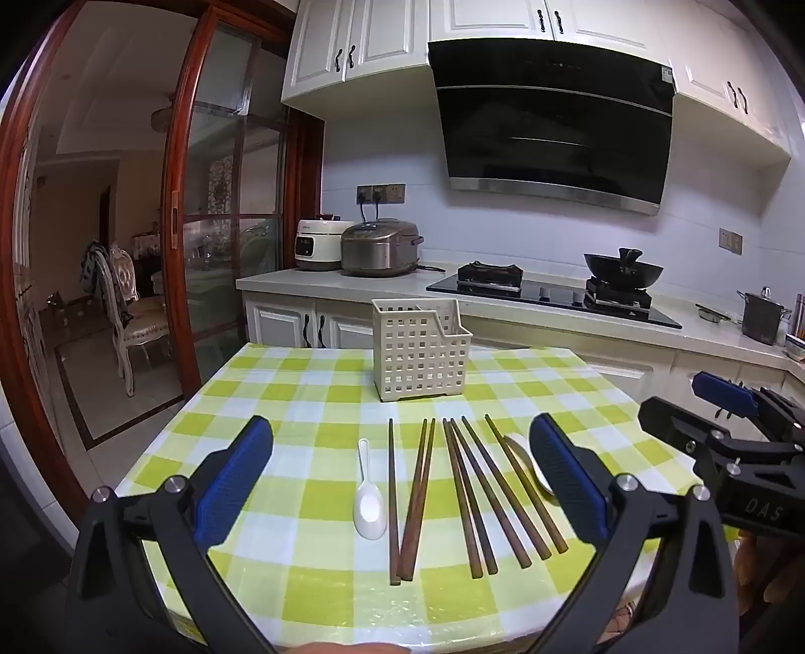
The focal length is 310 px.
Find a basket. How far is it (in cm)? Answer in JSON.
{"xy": [420, 337], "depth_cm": 45.8}
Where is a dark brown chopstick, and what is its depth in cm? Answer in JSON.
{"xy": [538, 502], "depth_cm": 27.2}
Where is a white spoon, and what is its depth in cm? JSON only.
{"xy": [370, 520], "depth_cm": 24.8}
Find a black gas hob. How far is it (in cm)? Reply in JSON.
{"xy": [596, 298], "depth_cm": 84.3}
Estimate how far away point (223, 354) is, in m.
1.28
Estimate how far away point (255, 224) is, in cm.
134.5
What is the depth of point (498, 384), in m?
0.55
